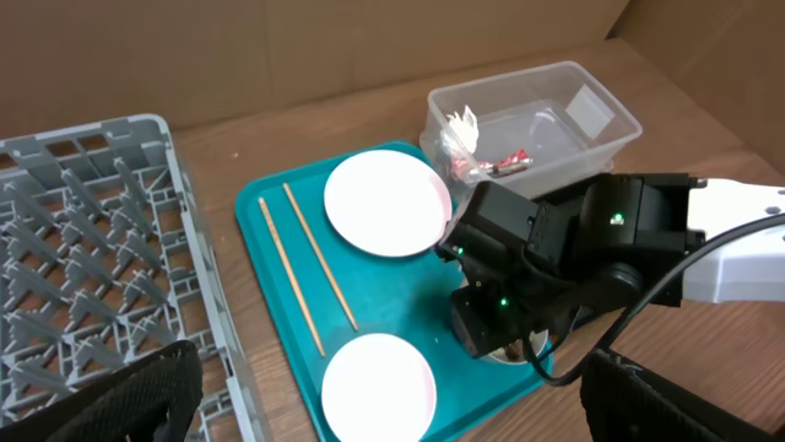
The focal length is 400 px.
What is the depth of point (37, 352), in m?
0.412
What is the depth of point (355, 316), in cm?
49.8
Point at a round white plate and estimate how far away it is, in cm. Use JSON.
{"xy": [388, 208], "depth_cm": 58.9}
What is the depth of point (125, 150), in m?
0.516
